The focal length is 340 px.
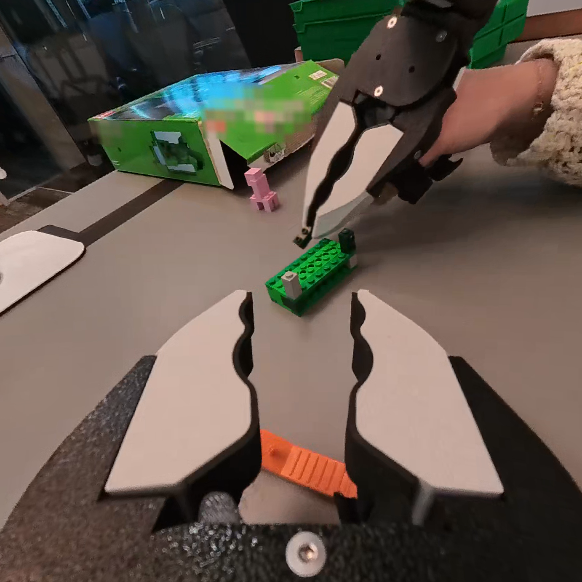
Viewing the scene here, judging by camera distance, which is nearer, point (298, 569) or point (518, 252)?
point (298, 569)

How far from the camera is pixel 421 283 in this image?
0.233 metres

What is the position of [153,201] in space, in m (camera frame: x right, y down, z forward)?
(-0.174, -0.111, 0.453)

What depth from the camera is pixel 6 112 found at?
3.226 metres

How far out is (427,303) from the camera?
218 millimetres

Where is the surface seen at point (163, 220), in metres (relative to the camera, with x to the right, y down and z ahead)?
(-0.144, -0.078, 0.404)

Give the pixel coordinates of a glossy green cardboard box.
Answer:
(204,124)

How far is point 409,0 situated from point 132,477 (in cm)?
26.5

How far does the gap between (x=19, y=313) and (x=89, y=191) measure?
282 mm

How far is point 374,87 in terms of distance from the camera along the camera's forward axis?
0.763ft

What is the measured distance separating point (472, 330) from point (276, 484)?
13.9 cm

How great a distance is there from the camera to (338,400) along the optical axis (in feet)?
0.591

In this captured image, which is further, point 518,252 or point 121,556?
point 518,252

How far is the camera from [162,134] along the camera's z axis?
437mm

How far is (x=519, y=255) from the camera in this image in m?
0.231

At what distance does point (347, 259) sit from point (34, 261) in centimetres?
35.3

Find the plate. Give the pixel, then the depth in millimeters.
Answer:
(310, 274), 240 millimeters

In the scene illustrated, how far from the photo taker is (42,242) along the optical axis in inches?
16.76
